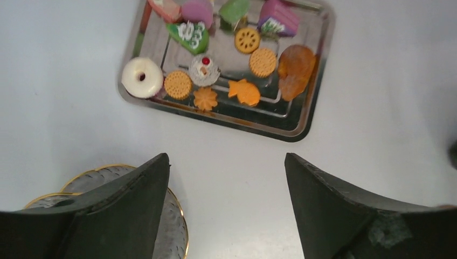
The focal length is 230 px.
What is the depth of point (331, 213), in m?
0.083
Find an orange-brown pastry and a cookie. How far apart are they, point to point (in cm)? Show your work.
Orange-brown pastry: at (297, 59), depth: about 39.2 cm
Cookie: at (262, 59), depth: about 40.5 cm
Offset in the image plane: about 5.8 cm
Depth offset = 40.5 - 39.2 = 1.3 cm
Distance = sqrt(offset in the image plane^2 + depth offset^2) = sqrt(5.8^2 + 1.3^2) = 5.9 cm
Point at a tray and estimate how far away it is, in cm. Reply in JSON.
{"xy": [278, 120], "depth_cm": 41.2}
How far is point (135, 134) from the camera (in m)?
0.417
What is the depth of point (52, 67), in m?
0.426
